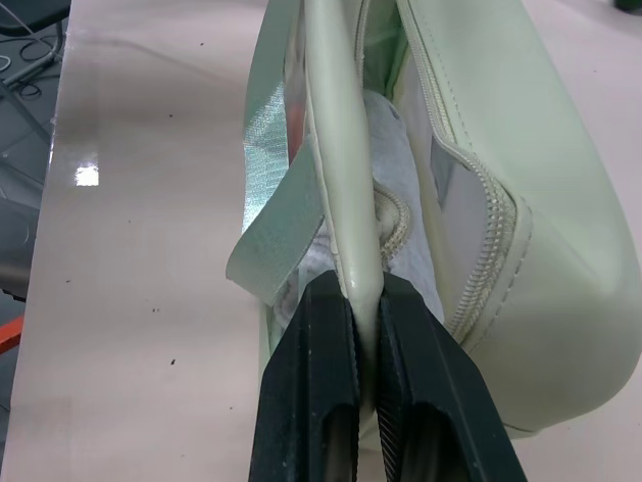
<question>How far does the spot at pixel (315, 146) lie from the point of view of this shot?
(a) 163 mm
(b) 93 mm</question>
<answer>b</answer>
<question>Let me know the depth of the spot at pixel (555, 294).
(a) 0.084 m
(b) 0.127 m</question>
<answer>a</answer>
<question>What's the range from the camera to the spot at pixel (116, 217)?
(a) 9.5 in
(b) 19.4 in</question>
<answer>a</answer>
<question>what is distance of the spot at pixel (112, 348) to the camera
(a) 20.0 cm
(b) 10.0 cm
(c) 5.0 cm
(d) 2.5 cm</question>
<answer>a</answer>
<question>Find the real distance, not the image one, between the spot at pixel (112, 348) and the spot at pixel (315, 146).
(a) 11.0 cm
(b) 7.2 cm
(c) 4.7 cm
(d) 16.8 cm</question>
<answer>d</answer>
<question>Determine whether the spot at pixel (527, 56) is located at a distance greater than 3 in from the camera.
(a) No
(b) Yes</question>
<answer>b</answer>
